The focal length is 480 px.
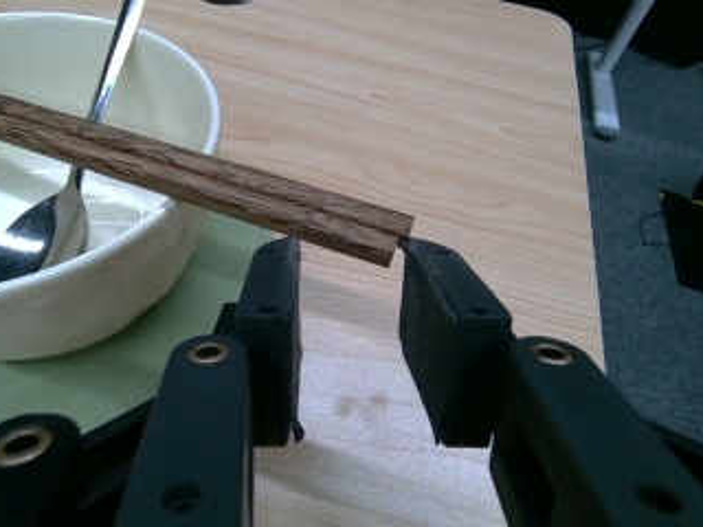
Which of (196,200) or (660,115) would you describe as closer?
(196,200)

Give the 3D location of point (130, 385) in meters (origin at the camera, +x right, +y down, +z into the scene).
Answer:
(-0.071, 0.039, 0.149)

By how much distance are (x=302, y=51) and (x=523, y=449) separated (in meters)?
0.284

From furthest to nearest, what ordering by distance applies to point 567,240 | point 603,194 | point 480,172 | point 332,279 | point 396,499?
1. point 603,194
2. point 480,172
3. point 567,240
4. point 332,279
5. point 396,499

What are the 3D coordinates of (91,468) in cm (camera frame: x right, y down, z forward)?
(-3.4, 2.7, 5.9)

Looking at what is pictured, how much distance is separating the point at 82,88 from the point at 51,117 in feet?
0.221

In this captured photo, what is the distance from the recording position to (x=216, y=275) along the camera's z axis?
18.0 centimetres

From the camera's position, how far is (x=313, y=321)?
0.179m

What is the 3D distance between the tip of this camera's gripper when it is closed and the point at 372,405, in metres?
0.065

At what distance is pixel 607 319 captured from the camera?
1039 mm

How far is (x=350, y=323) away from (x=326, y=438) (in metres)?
0.044

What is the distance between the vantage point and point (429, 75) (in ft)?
0.983

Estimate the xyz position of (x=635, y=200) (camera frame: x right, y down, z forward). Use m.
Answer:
(0.730, -0.162, 1.287)

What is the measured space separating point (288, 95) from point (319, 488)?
0.206 m

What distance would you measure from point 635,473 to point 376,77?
27.4 centimetres

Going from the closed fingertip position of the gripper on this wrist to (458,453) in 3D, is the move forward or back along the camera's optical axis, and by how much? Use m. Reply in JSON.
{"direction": "forward", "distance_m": 0.044}

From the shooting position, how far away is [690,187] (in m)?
1.354

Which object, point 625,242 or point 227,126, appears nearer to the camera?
point 227,126

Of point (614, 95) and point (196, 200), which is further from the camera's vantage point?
point (614, 95)

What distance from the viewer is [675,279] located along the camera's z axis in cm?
113.2

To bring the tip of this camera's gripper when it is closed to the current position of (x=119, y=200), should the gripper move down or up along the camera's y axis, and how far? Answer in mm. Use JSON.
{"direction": "up", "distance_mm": 31}

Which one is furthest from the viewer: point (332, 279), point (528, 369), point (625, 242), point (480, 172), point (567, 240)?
point (625, 242)

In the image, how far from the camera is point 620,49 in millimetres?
1595

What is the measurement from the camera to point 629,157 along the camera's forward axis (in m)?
1.408

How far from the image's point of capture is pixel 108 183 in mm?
183

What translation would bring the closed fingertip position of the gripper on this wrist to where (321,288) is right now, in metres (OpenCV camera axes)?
(-0.012, 0.003, 0.076)

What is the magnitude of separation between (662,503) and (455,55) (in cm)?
31.6
